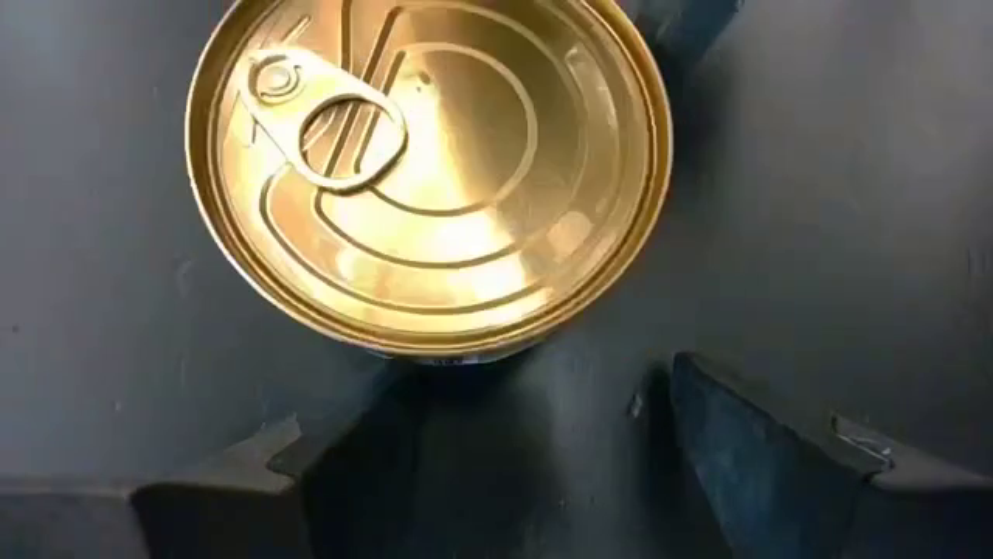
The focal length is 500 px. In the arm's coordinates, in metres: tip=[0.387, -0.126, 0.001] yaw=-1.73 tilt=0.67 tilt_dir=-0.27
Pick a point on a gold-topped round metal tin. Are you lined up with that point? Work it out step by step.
Gold-topped round metal tin: pixel (432, 211)
Spot straight below the gripper: (543, 375)
Gap right in the picture ~ -0.024 m
Gap up in the picture ~ 0.025 m
Picture right, in the arm's axes = (cos(yaw), sin(yaw)) = (cos(-1.73), sin(-1.73)) = (-0.159, -0.987)
Picture up, in the arm's axes = (-sin(yaw), cos(yaw)) = (0.987, -0.159)
Move = gap right * picture right + gap up * picture up = -0.024 * (-0.159, -0.987) + 0.025 * (0.987, -0.159) = (0.028, 0.020) m
Target = tip + move = (0.387, -0.126) + (0.028, 0.020) = (0.415, -0.106) m
Length of the move = sqrt(0.028**2 + 0.020**2) = 0.034 m
Lined up (within 0.02 m)? 0.034 >= 0.02, so no
